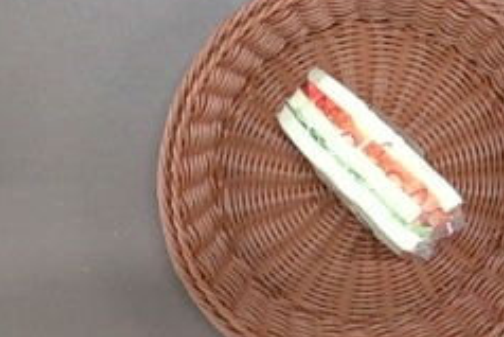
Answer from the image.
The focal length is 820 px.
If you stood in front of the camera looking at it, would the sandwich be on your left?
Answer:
yes
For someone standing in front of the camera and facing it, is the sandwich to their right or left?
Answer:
left
